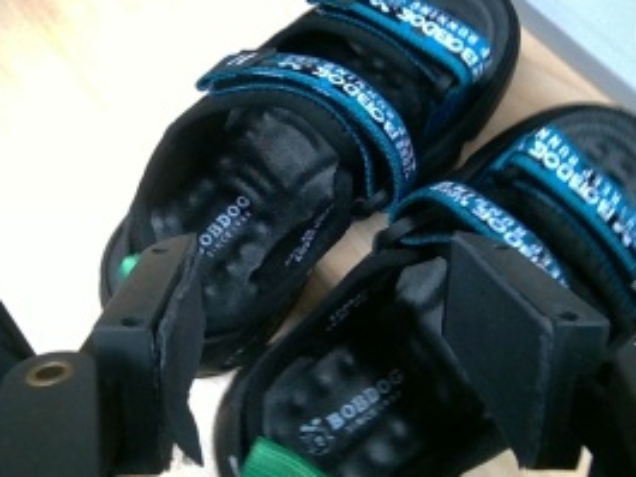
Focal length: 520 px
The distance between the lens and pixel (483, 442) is 0.147 metres.
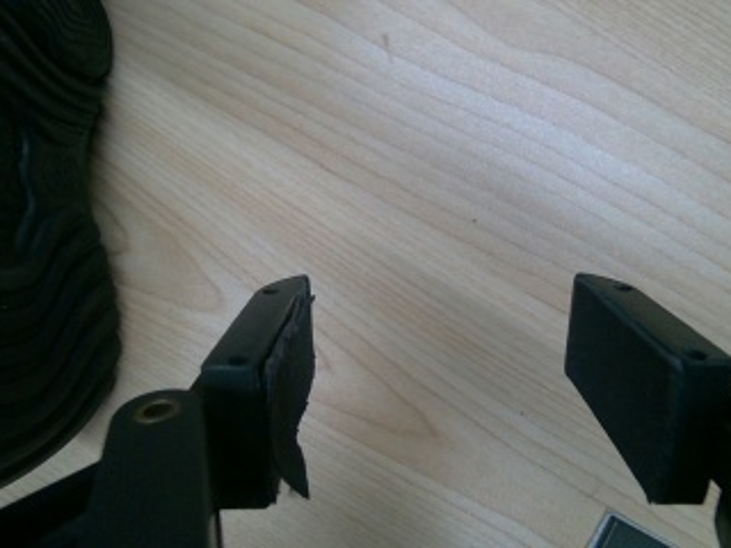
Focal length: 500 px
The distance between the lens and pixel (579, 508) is 0.152 metres.
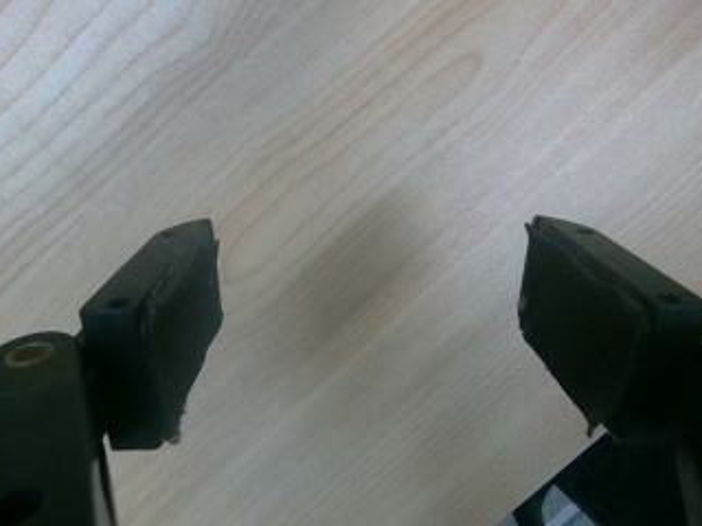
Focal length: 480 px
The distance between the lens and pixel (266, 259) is 0.152 metres.
